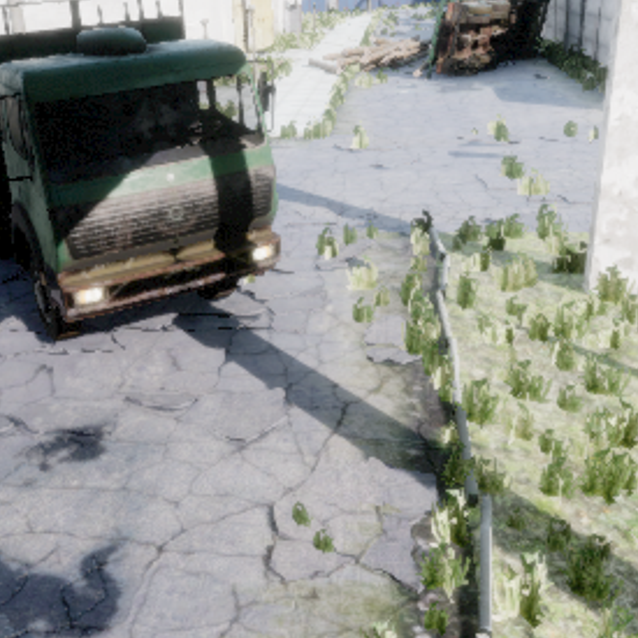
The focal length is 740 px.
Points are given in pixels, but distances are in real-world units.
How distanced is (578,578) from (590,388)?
3.05 meters

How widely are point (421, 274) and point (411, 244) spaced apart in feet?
6.94

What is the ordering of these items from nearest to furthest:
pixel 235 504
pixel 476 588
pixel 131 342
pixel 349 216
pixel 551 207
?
pixel 476 588, pixel 235 504, pixel 131 342, pixel 551 207, pixel 349 216

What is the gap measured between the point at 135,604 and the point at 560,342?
5736mm

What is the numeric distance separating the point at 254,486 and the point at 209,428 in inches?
43.6

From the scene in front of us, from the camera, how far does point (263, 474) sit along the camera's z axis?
7208mm

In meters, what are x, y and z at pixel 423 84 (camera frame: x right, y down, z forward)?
(3.92, -9.39, 30.32)

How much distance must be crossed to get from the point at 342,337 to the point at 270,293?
1.69 meters

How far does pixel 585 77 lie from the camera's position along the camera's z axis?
2871cm

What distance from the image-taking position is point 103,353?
30.6 feet

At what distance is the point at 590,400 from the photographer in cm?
848

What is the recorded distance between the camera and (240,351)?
9519 mm

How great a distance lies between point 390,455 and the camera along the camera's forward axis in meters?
7.52

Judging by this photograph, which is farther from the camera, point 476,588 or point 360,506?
point 360,506

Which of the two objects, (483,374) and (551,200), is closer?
(483,374)

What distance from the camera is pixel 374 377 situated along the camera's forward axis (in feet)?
29.3

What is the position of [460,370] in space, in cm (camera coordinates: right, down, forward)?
(155, 56, 908)

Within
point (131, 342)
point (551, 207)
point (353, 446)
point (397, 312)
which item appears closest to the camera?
point (353, 446)

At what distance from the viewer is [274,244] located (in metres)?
9.55

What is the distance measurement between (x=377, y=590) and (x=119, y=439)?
3172 millimetres

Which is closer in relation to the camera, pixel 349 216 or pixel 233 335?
pixel 233 335

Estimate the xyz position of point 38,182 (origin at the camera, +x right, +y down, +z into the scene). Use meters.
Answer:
(-3.17, -1.55, 7.88)

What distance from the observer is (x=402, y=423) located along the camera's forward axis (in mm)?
8039
